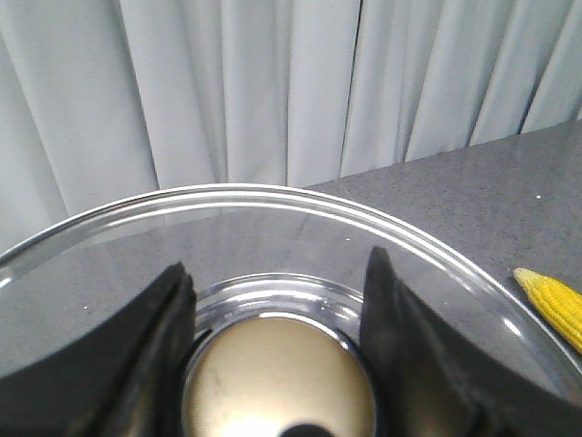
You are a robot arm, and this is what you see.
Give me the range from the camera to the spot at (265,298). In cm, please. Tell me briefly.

It's roughly 15.3 cm from the lens.

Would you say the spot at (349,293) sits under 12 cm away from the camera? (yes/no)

no

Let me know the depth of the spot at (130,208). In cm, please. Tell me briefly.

About 18.3 cm.

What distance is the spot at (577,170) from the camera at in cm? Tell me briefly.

Looks like 78.9 cm.

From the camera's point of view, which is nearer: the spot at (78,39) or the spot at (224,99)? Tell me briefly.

The spot at (78,39) sits closer.

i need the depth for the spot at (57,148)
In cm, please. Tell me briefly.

I'd say 53.1 cm.

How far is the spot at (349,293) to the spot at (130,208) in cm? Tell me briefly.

Approximately 9.0 cm.

